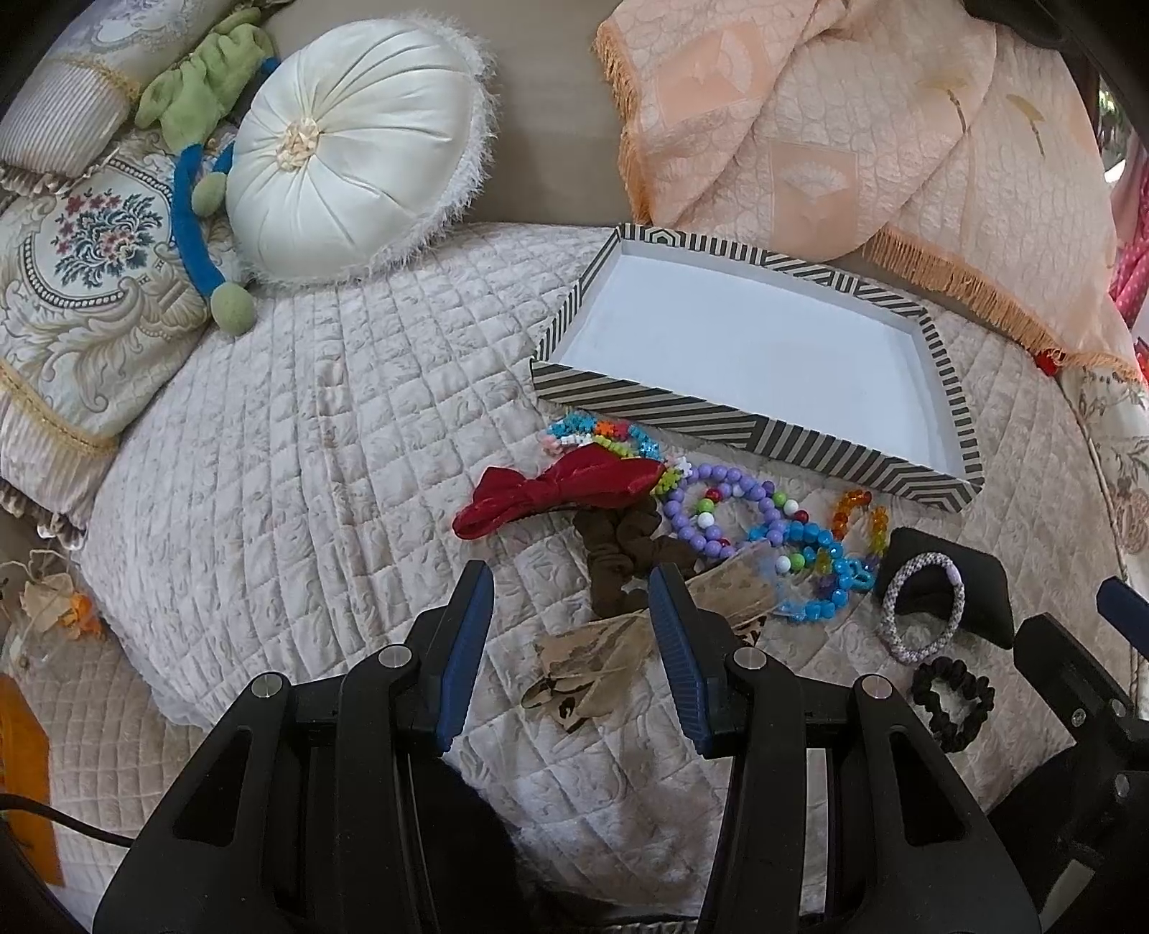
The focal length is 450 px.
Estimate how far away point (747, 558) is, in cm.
20.1
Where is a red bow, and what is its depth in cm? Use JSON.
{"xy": [588, 475], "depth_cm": 22.5}
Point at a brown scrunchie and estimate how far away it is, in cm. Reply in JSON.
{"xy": [616, 537], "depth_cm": 22.1}
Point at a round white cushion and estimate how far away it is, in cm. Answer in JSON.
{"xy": [360, 144], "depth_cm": 33.5}
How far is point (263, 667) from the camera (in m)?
0.21
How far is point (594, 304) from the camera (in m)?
0.36
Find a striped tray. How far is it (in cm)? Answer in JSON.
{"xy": [803, 445], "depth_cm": 24.3}
